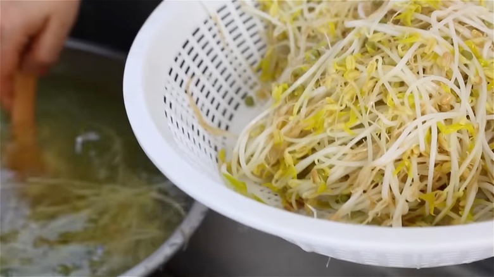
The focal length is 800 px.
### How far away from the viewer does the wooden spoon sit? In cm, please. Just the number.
72.8

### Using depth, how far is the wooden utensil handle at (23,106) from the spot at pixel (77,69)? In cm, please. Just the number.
12.3

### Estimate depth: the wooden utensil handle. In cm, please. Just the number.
71.0

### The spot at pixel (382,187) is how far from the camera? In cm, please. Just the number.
54.5

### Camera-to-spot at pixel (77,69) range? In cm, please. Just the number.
82.3

